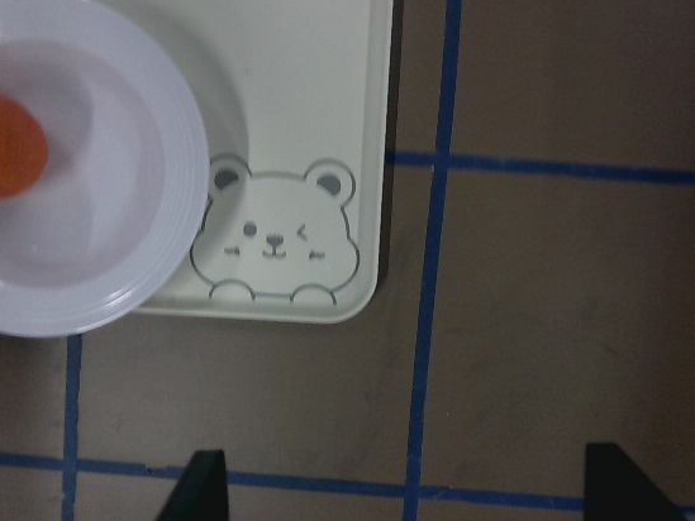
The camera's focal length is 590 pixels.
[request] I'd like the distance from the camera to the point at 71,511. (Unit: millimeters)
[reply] The z-distance from the camera to the point at 71,511 is 422 mm.
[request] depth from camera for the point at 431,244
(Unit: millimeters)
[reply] The camera is separated from the point at 431,244 by 399 mm.
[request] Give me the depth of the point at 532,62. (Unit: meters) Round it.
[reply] Measured from the camera, the point at 532,62 is 0.38 m away.
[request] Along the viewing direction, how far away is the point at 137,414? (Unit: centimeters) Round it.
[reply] The distance from the camera to the point at 137,414 is 42 cm.
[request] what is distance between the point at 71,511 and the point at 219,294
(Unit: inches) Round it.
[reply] The point at 71,511 and the point at 219,294 are 7 in apart.
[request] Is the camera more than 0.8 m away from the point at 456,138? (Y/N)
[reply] N.
